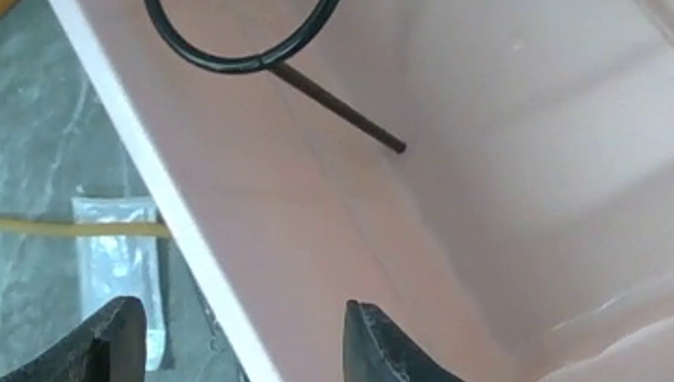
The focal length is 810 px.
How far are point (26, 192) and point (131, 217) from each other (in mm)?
83

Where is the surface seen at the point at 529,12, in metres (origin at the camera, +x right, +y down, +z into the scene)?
(0.081, -0.076, 0.354)

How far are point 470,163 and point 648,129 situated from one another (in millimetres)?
74

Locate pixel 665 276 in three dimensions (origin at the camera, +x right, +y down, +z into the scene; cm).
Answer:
(13.1, 3.5, 33.4)

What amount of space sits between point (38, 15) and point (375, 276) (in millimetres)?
275

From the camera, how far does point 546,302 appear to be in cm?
35.3

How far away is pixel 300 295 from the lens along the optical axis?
279 millimetres

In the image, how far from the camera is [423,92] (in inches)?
14.68

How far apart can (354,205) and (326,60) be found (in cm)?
7.9

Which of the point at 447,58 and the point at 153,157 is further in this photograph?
the point at 447,58

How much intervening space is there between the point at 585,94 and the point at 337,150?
0.350 feet

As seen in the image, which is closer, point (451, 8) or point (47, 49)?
point (451, 8)

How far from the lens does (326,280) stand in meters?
0.300

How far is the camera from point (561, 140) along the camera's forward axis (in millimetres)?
350

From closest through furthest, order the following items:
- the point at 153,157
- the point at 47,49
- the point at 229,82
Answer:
1. the point at 153,157
2. the point at 229,82
3. the point at 47,49

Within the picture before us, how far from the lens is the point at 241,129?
1.019 ft

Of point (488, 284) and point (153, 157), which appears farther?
point (488, 284)

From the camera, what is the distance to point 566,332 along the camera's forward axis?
348 millimetres

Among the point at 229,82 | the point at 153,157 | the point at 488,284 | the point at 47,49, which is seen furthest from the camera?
the point at 47,49

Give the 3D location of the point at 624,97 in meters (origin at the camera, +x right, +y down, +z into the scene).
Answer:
(0.116, -0.038, 0.340)

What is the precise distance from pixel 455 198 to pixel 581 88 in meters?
0.071

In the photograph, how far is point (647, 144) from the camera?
33.7cm

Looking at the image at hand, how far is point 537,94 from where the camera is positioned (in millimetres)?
353
